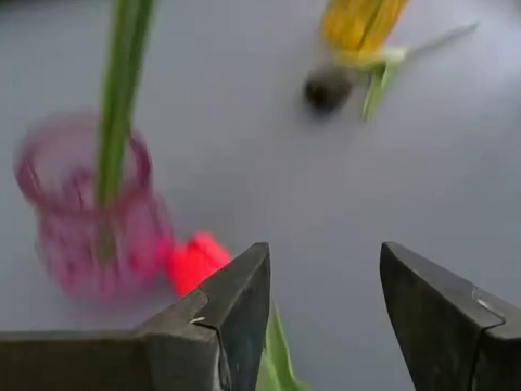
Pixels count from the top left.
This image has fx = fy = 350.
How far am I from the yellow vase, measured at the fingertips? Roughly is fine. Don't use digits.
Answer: Two hundred seventy-five millimetres
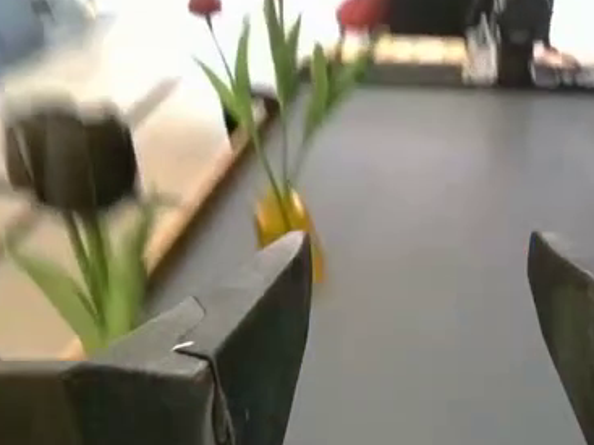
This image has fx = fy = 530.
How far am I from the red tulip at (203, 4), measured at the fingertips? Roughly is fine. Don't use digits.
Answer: Four hundred forty-one millimetres
